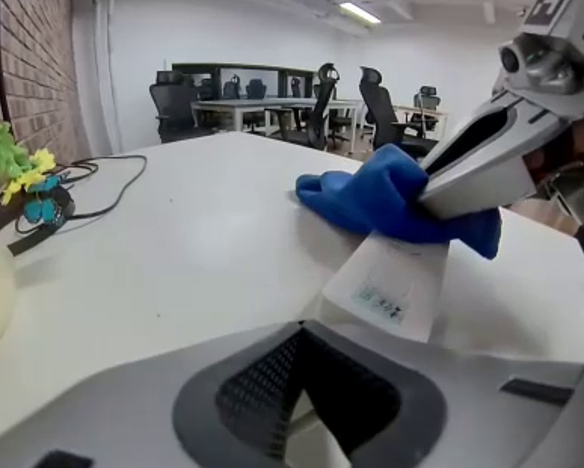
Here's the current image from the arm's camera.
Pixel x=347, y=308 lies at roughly 0.12 m from the camera.
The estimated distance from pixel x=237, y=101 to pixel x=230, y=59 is 1.71 m.
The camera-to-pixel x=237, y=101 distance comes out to 2.24 m.
